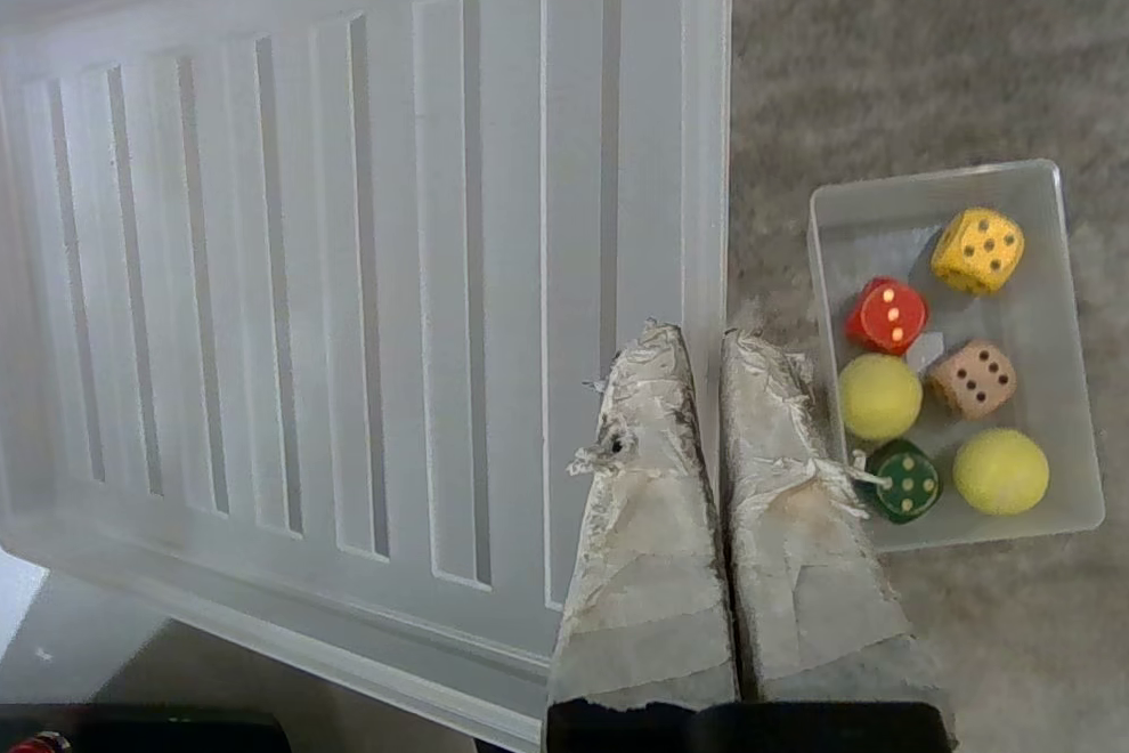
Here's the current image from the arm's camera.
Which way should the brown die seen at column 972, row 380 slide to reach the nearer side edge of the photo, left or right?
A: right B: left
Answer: A
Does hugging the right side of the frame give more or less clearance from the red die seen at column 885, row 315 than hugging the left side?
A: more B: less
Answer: B
